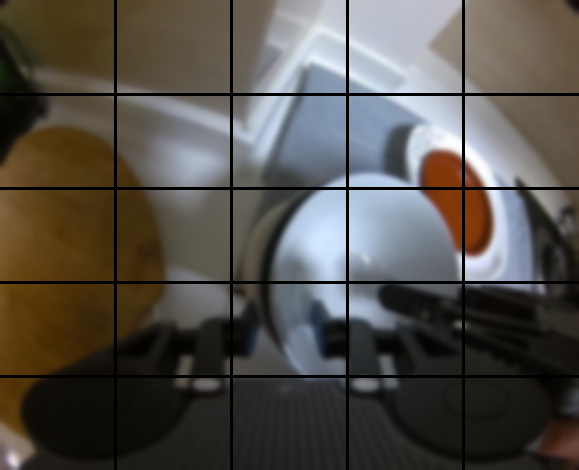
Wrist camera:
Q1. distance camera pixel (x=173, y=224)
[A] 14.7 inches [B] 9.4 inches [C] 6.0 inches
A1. [B]

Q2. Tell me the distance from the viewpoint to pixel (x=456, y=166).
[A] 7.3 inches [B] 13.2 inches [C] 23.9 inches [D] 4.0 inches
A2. [B]

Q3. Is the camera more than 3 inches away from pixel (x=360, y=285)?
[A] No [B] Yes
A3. [B]

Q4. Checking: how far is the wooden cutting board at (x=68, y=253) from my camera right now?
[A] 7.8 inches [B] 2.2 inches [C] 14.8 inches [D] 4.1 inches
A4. [A]

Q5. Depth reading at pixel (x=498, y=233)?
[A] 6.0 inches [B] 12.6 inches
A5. [B]

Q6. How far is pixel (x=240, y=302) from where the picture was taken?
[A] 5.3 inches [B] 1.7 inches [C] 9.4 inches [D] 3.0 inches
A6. [C]

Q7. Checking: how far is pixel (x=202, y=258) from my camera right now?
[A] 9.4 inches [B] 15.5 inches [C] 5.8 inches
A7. [A]

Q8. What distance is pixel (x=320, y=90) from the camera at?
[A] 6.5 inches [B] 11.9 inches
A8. [B]

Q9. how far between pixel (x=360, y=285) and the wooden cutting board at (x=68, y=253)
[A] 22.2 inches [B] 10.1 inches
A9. [B]

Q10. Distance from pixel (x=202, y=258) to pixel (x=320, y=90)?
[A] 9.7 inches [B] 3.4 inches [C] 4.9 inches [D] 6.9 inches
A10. [A]

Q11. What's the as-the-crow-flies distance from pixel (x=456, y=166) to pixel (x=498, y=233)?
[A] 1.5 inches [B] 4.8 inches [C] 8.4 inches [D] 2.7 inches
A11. [B]

